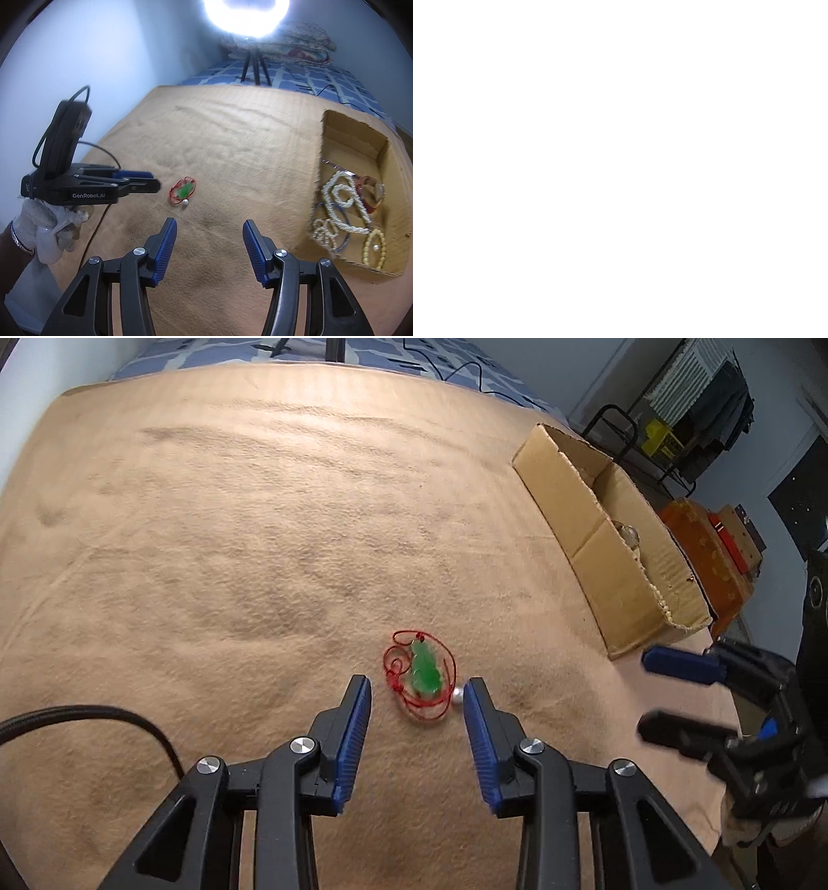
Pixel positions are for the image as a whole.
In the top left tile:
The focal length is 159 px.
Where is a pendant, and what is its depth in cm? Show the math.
Position in the image: (184, 190)
Edges: (174, 205), (189, 176)
Apparent size = sqrt((189 - 174)**2 + (205 - 176)**2) = 33 px
Real size ~ 5.3 cm
Depth = focal length * real size / apparent size = 159 * 5.3 / 33 = 25.5 cm
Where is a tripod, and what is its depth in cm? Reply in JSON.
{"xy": [254, 67], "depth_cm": 40.6}
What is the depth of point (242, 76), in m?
0.502
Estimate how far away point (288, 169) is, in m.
0.228
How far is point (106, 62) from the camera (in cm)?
35.1
